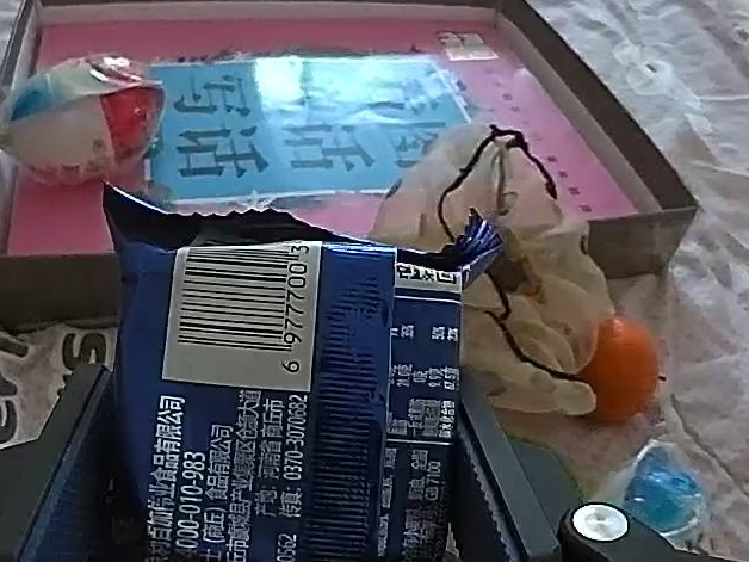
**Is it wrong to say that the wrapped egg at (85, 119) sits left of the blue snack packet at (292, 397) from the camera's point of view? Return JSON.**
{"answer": "no"}

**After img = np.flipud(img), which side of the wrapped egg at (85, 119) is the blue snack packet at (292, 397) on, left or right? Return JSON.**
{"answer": "right"}

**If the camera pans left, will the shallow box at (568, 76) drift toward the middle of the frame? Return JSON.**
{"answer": "no"}

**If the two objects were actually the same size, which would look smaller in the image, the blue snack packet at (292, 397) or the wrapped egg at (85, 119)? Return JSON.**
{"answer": "the wrapped egg"}

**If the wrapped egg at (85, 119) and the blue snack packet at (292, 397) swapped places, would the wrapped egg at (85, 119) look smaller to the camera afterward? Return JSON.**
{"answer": "no"}

